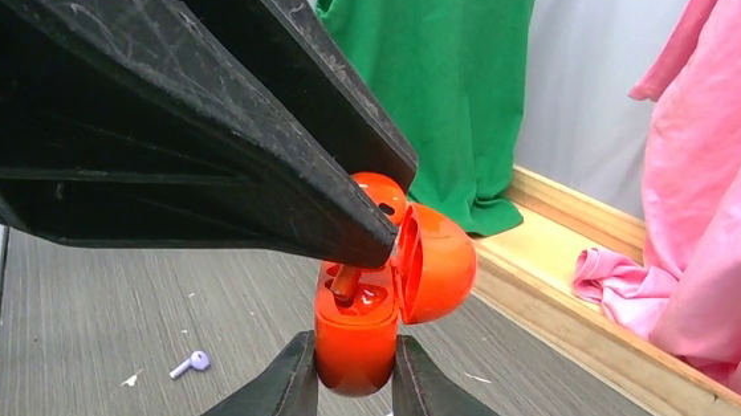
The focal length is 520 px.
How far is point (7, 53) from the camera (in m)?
0.079
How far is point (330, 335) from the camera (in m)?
0.119
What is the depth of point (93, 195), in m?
0.109
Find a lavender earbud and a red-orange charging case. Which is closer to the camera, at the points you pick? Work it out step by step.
Lavender earbud: at (190, 361), depth: about 43.7 cm
Red-orange charging case: at (354, 343), depth: about 11.8 cm
Compare the depths: 11.8 < 43.7
Answer: red-orange charging case
